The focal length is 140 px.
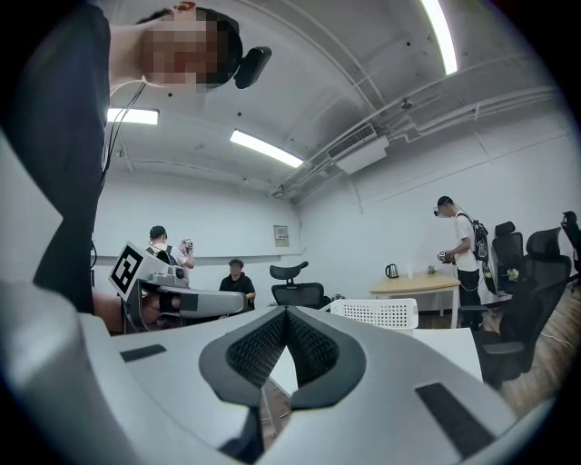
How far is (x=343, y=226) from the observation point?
2933 mm

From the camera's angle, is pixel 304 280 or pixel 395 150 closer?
pixel 395 150

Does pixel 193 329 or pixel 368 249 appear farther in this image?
pixel 368 249

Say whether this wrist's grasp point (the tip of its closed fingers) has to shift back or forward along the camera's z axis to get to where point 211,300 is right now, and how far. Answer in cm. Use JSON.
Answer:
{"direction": "forward", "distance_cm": 2.9}

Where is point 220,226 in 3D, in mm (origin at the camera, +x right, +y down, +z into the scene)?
(-1366, -254, 2648)

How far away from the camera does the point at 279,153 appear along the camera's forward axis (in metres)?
1.959

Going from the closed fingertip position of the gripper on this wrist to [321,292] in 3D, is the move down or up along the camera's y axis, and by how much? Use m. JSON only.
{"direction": "down", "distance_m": 0.424}

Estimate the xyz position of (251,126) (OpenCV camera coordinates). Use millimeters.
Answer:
(-593, -1849, 1862)

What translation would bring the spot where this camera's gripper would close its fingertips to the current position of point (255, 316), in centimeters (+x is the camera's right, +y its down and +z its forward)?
(-1.6, 0.4, -1.5)

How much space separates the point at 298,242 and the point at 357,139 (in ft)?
9.117

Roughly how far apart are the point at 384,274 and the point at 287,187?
2.880 metres

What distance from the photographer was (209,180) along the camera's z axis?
2.667m

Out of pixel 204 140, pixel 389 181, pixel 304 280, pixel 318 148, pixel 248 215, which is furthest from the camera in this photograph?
pixel 304 280

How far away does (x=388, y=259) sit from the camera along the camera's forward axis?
2.182 m

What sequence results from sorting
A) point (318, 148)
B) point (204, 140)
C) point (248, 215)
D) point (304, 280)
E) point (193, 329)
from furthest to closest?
point (304, 280) > point (248, 215) > point (318, 148) > point (204, 140) > point (193, 329)

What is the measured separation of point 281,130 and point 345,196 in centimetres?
190.0

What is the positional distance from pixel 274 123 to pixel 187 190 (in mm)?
2088

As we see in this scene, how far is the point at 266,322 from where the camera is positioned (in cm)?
8.6

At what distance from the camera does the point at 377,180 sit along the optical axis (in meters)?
2.346

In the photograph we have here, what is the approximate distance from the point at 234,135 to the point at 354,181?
2.499 meters

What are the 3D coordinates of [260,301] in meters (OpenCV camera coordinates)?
(-0.590, 1.361, 2.845)

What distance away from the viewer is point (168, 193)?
2.112 meters

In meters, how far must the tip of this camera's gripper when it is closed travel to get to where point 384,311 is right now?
0.601

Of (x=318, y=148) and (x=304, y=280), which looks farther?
(x=304, y=280)

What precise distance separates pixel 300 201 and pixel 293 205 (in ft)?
0.776

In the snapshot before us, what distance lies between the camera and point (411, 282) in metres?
1.305

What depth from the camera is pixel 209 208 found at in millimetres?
2576
